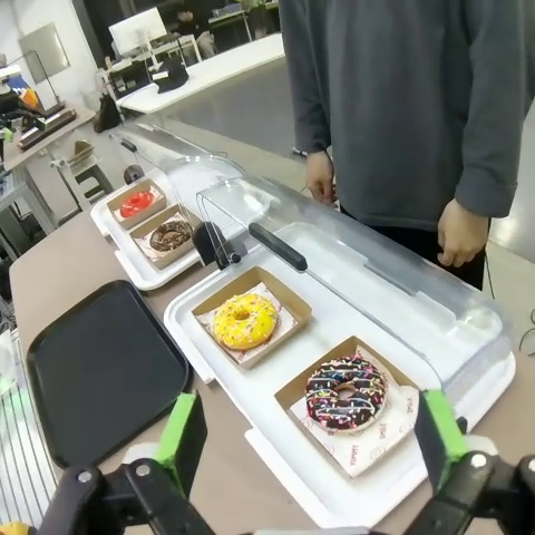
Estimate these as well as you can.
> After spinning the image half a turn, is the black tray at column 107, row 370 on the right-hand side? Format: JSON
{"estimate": "yes"}
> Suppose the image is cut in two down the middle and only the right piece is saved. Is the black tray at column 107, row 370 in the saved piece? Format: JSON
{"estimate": "no"}
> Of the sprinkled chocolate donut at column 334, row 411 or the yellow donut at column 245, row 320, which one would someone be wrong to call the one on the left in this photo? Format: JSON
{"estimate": "the sprinkled chocolate donut"}
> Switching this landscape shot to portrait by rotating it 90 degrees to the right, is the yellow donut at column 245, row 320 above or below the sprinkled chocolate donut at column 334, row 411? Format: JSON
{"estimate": "above"}
